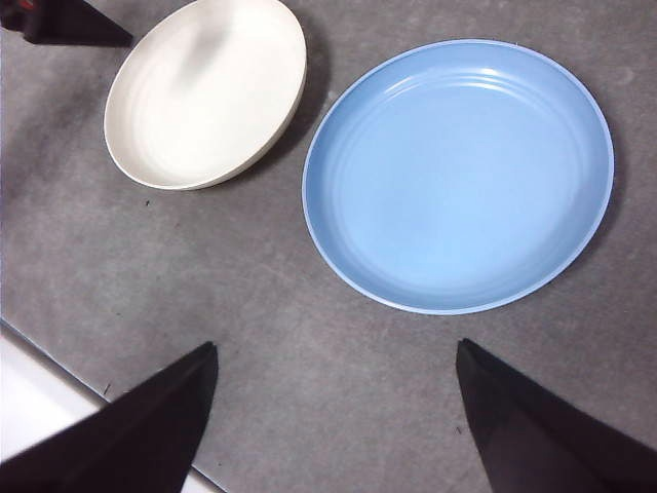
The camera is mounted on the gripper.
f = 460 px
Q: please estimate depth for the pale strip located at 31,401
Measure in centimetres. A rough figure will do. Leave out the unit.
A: 38
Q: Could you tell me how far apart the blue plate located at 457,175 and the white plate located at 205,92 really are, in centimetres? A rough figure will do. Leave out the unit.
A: 25
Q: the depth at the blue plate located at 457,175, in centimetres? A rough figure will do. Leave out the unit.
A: 33
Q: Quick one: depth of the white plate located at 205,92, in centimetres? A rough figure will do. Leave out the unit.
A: 43
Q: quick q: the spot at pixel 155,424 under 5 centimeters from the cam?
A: no
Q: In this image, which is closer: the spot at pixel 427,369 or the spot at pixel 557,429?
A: spot at pixel 557,429
